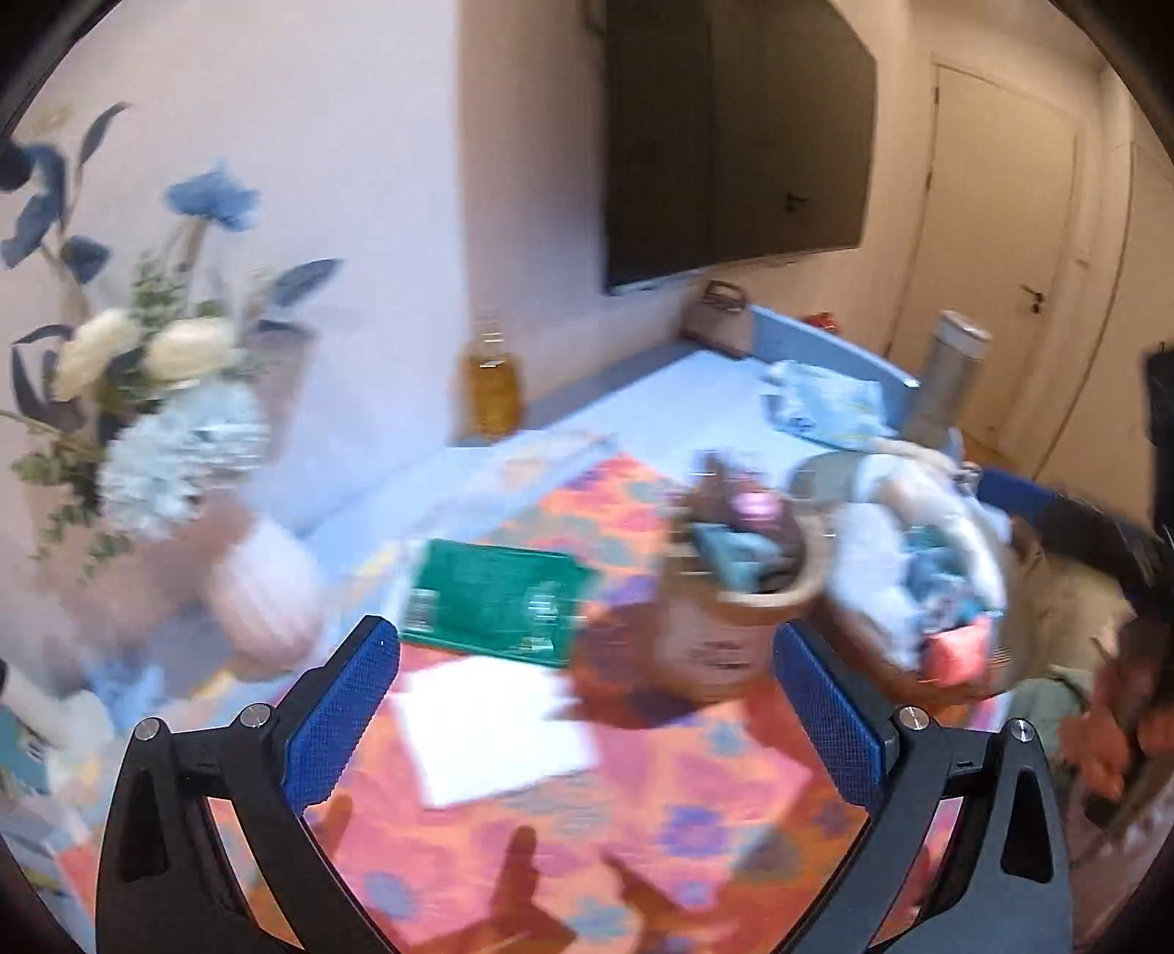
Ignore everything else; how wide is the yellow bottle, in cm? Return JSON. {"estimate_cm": 5.3}
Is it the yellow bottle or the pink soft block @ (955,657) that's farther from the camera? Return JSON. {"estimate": "yellow bottle"}
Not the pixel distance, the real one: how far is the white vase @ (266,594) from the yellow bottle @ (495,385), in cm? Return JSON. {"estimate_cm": 29.6}
